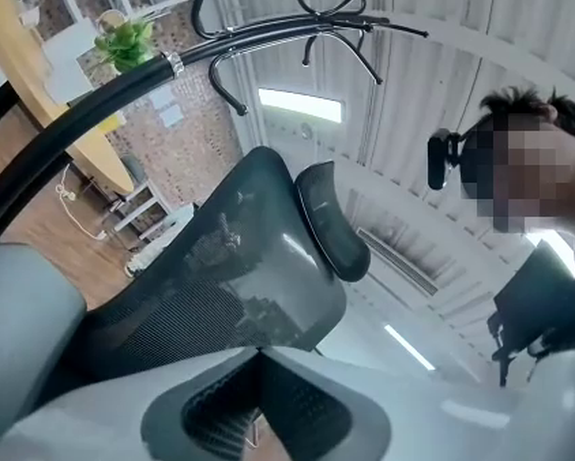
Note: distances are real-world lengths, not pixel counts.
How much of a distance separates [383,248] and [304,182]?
253.0 centimetres

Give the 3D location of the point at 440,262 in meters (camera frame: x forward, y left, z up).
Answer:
(2.228, -1.850, -0.358)

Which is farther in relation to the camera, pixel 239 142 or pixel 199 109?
pixel 239 142

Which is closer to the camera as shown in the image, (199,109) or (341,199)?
(199,109)

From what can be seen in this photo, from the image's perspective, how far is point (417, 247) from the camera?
2.42 m

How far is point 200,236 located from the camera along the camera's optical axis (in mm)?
289

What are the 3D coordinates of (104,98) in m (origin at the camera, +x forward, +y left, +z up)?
(0.200, 0.257, 0.200)

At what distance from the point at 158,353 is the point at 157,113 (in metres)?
2.72

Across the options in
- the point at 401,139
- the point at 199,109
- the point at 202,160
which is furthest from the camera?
the point at 202,160

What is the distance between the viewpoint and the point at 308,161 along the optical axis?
2666 millimetres

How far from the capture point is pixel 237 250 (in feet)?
1.10

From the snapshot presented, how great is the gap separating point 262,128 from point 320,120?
1166mm

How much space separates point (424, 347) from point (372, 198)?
2.78 meters

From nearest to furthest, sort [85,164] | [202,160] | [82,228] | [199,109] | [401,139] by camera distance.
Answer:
[85,164], [82,228], [401,139], [199,109], [202,160]

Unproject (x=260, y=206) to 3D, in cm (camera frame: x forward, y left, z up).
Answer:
(37.1, 4.8, 4.4)

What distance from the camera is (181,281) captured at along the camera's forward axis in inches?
10.49

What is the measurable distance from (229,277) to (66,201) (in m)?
1.92

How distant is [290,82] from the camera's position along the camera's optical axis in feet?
6.97

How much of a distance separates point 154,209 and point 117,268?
121.3 cm

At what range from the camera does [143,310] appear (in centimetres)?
22.7

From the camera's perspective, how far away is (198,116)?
2374mm

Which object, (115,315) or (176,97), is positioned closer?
(115,315)

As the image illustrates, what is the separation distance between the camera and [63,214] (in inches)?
39.49
